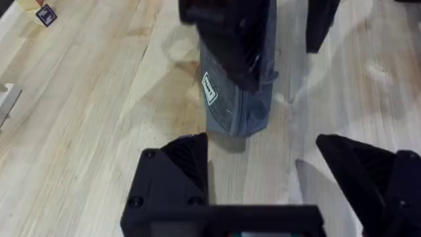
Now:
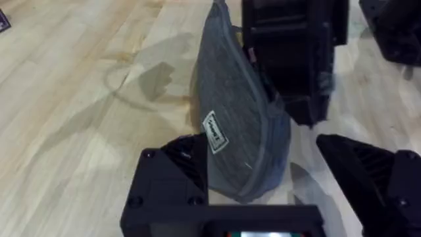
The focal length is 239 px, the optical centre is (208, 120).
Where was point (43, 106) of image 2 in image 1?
[89, 79]
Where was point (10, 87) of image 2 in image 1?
[65, 67]
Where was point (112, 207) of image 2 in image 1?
[142, 147]
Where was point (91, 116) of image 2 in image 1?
[122, 84]
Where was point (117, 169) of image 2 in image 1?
[144, 121]
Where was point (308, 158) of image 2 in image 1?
[294, 105]
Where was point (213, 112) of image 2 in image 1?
[206, 74]
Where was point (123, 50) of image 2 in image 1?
[142, 26]
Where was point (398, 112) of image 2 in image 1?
[394, 56]
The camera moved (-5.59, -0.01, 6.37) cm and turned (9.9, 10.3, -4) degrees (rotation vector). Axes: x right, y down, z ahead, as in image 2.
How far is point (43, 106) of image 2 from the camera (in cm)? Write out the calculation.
Same point in image 1: (89, 79)
Lens distortion: small
With the camera's turn undone = (89, 79) rotated by (-9.9, -10.3, 4) degrees = (35, 108)
Shift in x = 35 - 43 = -8 px, too small to triangulate
Depth by eye ~ 27.3 cm
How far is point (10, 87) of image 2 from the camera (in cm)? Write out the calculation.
Same point in image 1: (65, 67)
Lens distortion: small
With the camera's turn undone = (65, 67) rotated by (-9.9, -10.3, 4) degrees = (8, 93)
Shift in y = 93 - 87 = 6 px, too small to triangulate
Depth by eye ~ 28.4 cm
